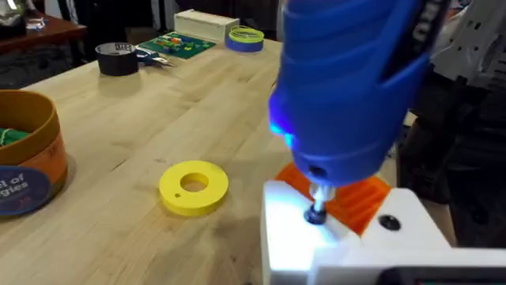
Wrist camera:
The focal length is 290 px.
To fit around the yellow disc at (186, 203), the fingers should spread 8.5 centimeters.
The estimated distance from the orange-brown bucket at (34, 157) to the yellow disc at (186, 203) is 16.6 centimeters.
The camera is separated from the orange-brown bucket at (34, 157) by 30.0 centimeters.
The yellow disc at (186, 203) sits 34.6 centimeters from the camera.
